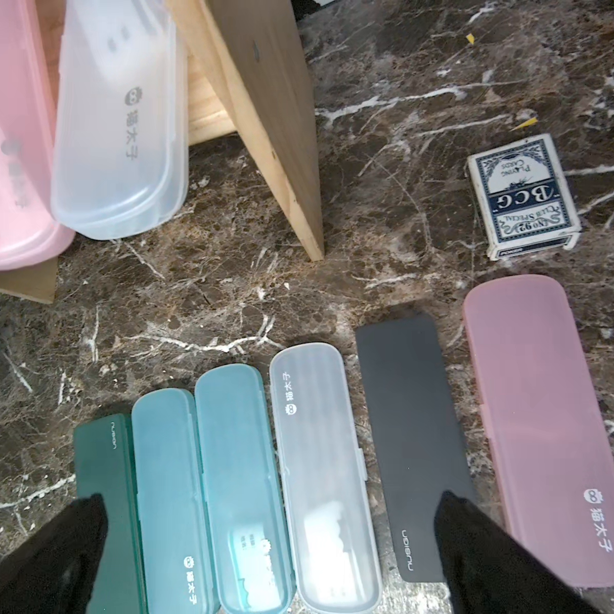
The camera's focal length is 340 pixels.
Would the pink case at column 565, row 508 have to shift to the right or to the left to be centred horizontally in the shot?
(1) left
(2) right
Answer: 1
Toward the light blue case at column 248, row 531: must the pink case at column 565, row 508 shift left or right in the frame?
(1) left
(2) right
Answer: 1
